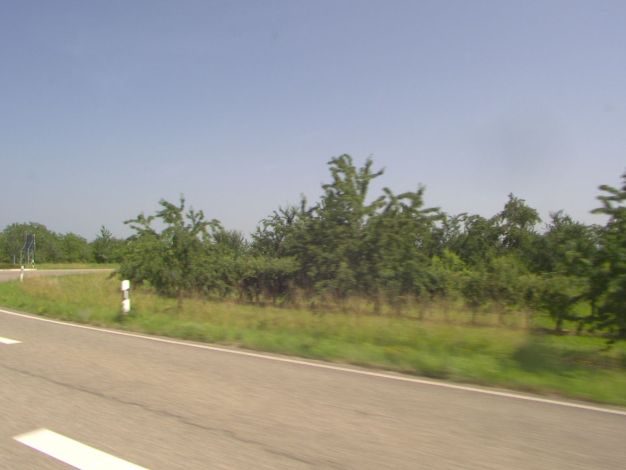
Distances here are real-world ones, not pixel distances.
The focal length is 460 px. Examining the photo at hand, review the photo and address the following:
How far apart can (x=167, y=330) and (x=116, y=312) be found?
278 centimetres

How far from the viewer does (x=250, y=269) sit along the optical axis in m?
27.7

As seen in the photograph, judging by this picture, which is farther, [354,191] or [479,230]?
[479,230]

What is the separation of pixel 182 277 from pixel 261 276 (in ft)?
26.9

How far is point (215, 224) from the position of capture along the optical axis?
71.5 feet

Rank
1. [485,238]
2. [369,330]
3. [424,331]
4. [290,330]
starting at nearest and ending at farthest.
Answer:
[424,331] < [369,330] < [290,330] < [485,238]

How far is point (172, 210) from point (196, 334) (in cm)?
1458

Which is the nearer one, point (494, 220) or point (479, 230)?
point (479, 230)

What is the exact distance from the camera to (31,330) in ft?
31.7

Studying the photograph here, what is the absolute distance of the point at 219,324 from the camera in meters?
10.9

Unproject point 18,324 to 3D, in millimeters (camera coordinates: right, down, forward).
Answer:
(-6684, 1966, 10446)

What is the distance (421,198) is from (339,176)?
4.92m

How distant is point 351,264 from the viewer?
1854 cm

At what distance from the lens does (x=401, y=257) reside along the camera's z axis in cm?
1694

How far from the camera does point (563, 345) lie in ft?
58.9

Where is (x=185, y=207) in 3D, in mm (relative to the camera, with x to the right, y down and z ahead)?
(-6251, -1301, 22519)

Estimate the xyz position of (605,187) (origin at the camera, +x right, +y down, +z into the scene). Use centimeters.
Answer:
(914, -142, 1437)

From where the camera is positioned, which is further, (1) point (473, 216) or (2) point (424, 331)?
(1) point (473, 216)

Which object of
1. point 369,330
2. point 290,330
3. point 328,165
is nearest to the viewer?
point 369,330

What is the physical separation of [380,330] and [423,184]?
32.7 feet

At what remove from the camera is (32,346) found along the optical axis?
777 centimetres

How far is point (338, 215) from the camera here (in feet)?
53.4

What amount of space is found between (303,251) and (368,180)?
382 cm
